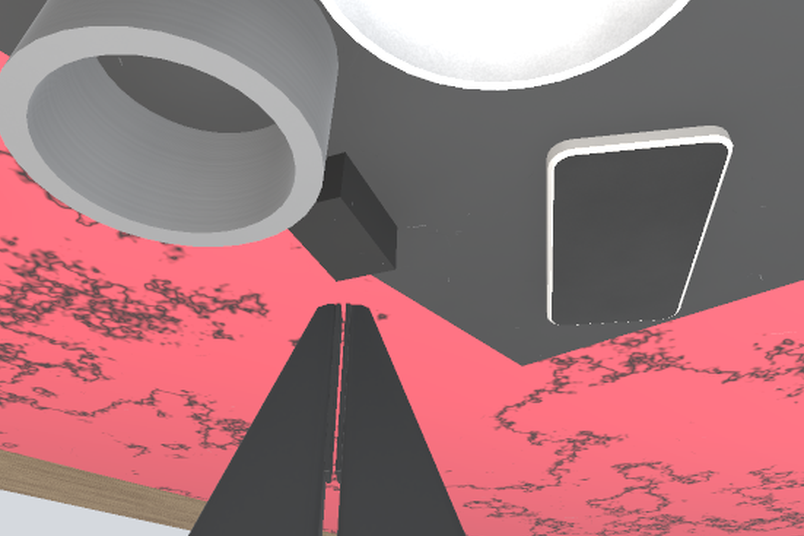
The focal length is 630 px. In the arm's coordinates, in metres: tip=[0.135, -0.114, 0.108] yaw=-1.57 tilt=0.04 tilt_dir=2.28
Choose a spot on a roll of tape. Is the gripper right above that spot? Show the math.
Roll of tape: pixel (149, 154)
Where the gripper would land: (372, 12)
Gap right in the image ≈ -0.081 m
Gap up in the image ≈ -0.050 m
Image right, in the arm's axes = (cos(yaw), sin(yaw)) = (cos(-1.57), sin(-1.57)) = (0.001, -1.000)
Image up, in the arm's axes = (-sin(yaw), cos(yaw)) = (1.000, 0.001)
Move = gap right × image right + gap up × image up = -0.081 × (0.001, -1.000) + (-0.050) × (1.000, 0.001) = (-0.050, 0.081) m
Target = tip + move = (0.135, -0.114) + (-0.050, 0.081) = (0.085, -0.033) m
Length of the move = √((-0.050)² + 0.081²) = 0.095 m
Lined up (within 0.02 m)? 0.095 ≥ 0.02, so no
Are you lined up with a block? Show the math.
Block: pixel (348, 225)
Where the gripper would land: (372, 12)
Gap right in the image ≈ -0.010 m
Gap up in the image ≈ -0.084 m
Image right, in the arm's axes = (cos(yaw), sin(yaw)) = (cos(-1.57), sin(-1.57)) = (0.001, -1.000)
Image up, in the arm's axes = (-sin(yaw), cos(yaw)) = (1.000, 0.001)
Move = gap right × image right + gap up × image up = -0.010 × (0.001, -1.000) + (-0.084) × (1.000, 0.001) = (-0.084, 0.010) m
Target = tip + move = (0.135, -0.114) + (-0.084, 0.010) = (0.051, -0.104) m
Length of the move = √((-0.084)² + 0.010²) = 0.085 m
Lined up (within 0.02 m)? 0.085 ≥ 0.02, so no
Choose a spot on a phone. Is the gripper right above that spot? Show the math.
Phone: pixel (629, 221)
Where the gripper would land: (372, 12)
Gap right in the image ≈ 0.109 m
Gap up in the image ≈ -0.095 m
Image right, in the arm's axes = (cos(yaw), sin(yaw)) = (cos(-1.57), sin(-1.57)) = (0.001, -1.000)
Image up, in the arm's axes = (-sin(yaw), cos(yaw)) = (1.000, 0.001)
Move = gap right × image right + gap up × image up = 0.109 × (0.001, -1.000) + (-0.095) × (1.000, 0.001) = (-0.095, -0.109) m
Target = tip + move = (0.135, -0.114) + (-0.095, -0.109) = (0.040, -0.223) m
Length of the move = √((-0.095)² + (-0.109)²) = 0.145 m
Lined up (within 0.02 m)? 0.145 ≥ 0.02, so no
